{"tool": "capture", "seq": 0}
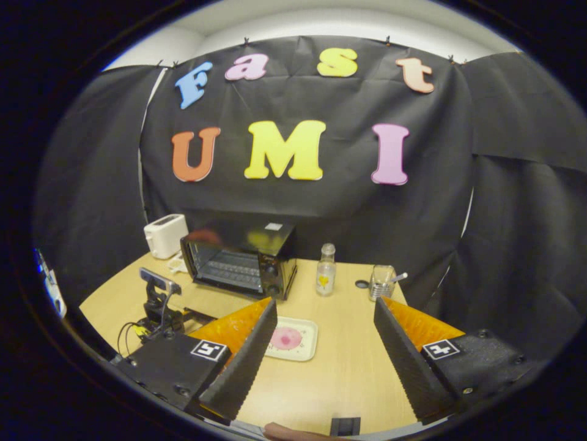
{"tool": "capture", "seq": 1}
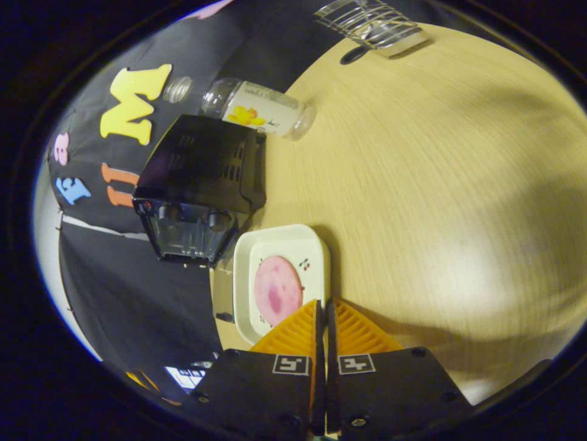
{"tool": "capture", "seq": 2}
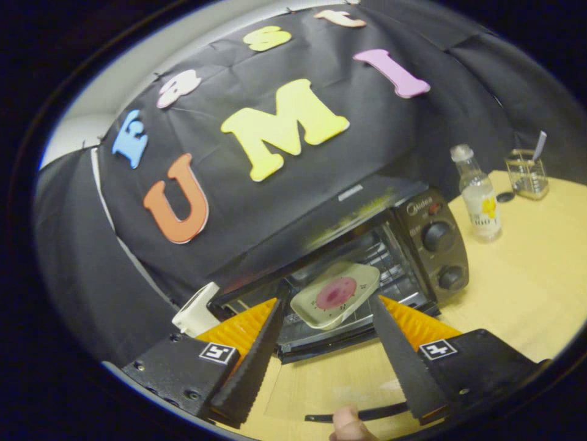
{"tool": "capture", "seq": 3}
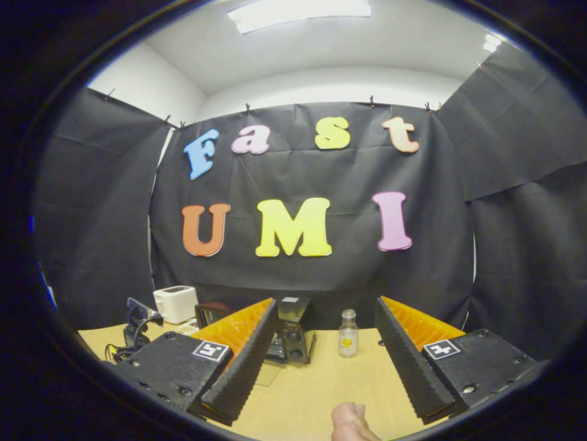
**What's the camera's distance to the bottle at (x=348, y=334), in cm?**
47.5

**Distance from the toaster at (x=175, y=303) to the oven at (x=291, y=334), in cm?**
68.0

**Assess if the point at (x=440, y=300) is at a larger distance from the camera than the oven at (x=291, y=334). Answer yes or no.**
yes

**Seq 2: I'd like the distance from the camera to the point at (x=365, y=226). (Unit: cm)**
18.5

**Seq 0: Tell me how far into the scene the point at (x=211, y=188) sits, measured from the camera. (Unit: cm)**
88.0

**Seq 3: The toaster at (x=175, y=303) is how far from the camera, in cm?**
76.3

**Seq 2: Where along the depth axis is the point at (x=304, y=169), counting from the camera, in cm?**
53.8

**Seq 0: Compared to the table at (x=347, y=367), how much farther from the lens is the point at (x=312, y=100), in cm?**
38.0

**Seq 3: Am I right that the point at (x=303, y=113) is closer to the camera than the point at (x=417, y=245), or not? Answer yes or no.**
no

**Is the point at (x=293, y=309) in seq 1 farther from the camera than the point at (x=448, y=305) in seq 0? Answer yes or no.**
no

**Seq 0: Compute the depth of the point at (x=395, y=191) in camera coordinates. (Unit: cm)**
75.0

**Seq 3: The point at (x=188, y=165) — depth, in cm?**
98.2

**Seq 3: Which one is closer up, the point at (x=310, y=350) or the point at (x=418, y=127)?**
point at (x=310, y=350)

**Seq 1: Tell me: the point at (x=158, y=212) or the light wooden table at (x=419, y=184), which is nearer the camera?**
light wooden table at (x=419, y=184)

